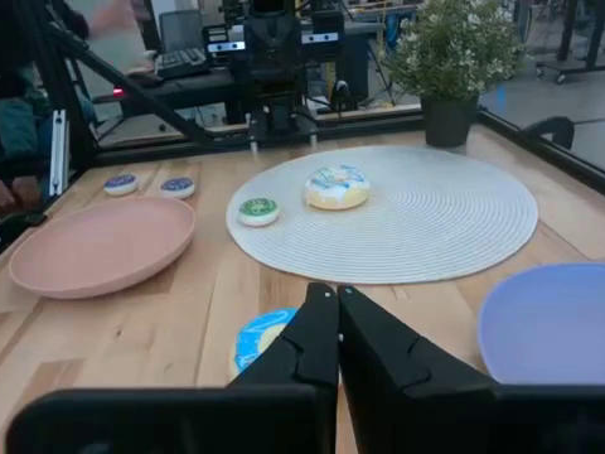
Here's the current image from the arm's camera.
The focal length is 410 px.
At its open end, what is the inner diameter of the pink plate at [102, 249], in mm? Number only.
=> 188
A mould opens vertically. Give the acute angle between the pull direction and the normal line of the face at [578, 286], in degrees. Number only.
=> 38
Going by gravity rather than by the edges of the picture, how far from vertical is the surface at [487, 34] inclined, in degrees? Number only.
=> 15
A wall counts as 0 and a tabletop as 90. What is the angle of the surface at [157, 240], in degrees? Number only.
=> 83
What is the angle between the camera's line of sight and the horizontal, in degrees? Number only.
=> 30
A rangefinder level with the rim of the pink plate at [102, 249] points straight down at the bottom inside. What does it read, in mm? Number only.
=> 22
